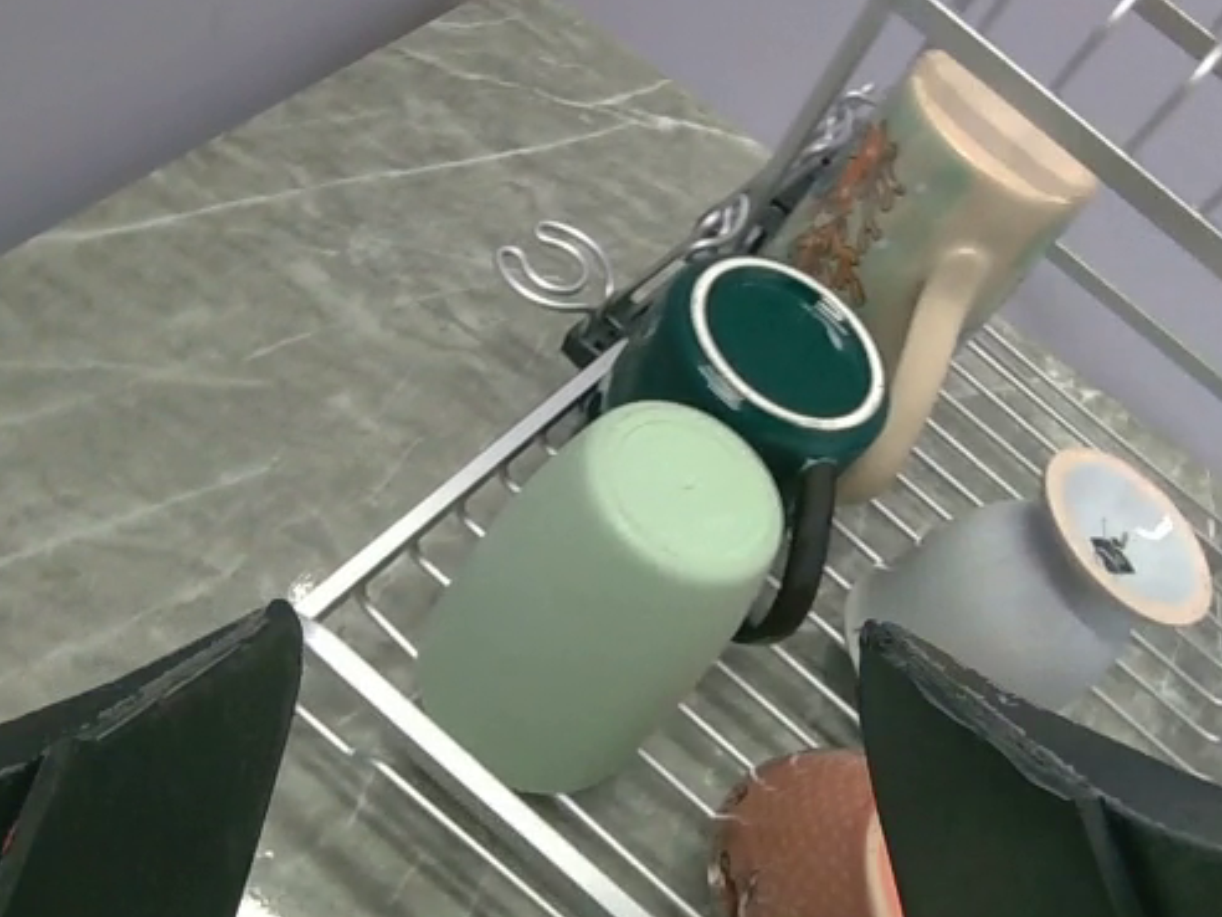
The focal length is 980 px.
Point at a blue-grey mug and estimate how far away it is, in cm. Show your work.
Location: (989, 622)
Edge pixels: (971, 513), (1085, 691)
Size in pixels = √((1085 − 971)² + (691 − 513)²) = 211 px
True size ≈ 6.9 cm
Distance from the camera = focal length × true size / size in pixels = 980 × 6.9 / 211 = 32.0 cm
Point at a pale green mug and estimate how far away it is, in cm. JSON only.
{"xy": [579, 605], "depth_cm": 22.2}
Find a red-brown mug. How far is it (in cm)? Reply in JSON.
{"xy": [803, 875], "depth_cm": 24.3}
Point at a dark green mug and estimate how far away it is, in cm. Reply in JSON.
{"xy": [781, 351], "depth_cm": 30.3}
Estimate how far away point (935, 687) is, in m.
0.115
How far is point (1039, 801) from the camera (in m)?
0.085
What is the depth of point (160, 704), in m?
0.106
